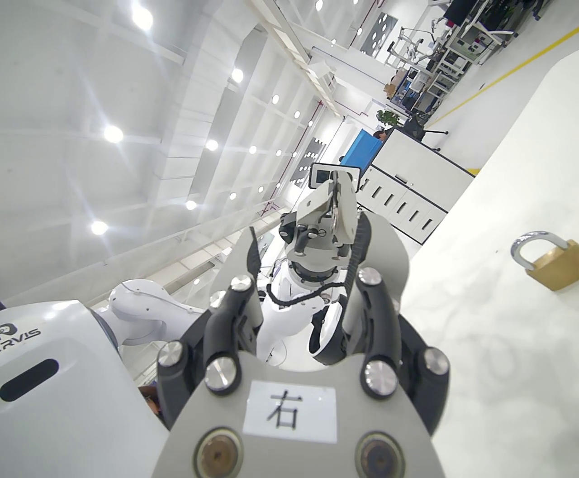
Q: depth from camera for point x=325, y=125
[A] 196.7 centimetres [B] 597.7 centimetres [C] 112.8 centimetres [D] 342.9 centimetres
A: B
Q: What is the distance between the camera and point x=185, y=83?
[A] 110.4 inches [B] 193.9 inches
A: A
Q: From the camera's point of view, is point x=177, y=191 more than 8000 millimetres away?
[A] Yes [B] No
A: B
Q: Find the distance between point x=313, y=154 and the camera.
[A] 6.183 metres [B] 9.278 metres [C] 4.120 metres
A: A
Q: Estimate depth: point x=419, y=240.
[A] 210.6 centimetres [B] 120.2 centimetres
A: A
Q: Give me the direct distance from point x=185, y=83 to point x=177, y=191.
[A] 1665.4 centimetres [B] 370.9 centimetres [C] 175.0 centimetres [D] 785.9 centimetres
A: C
